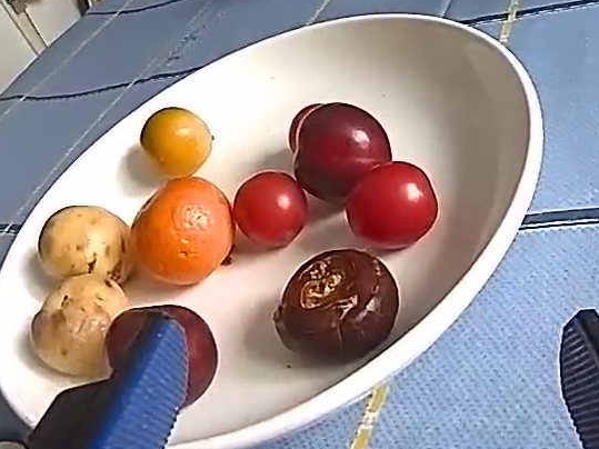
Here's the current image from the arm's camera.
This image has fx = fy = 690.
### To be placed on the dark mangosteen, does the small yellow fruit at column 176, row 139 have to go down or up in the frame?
Down

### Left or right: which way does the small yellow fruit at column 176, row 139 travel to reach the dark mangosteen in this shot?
Right

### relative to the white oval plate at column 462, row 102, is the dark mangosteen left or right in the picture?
Left

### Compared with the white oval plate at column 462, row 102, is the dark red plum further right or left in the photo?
Left

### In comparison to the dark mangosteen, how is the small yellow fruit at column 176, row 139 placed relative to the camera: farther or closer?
Farther

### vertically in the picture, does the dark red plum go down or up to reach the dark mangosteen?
Down

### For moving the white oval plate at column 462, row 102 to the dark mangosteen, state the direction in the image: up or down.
Down

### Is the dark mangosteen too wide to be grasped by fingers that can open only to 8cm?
No

